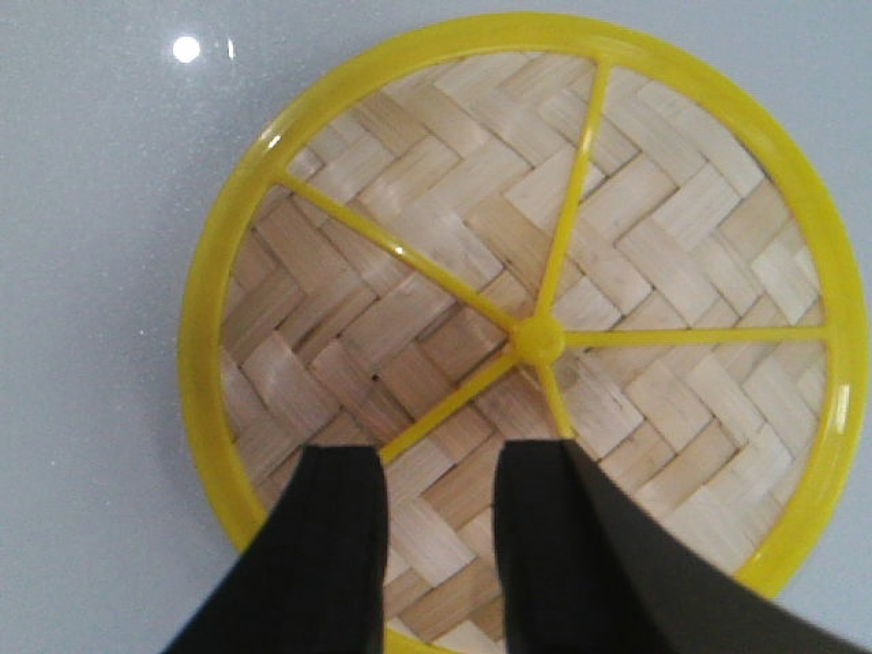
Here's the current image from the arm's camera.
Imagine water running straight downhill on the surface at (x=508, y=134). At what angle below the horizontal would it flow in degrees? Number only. 14
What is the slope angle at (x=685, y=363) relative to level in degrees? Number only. 12
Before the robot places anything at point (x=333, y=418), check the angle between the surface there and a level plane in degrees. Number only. 15
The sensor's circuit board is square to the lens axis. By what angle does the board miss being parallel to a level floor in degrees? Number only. 4
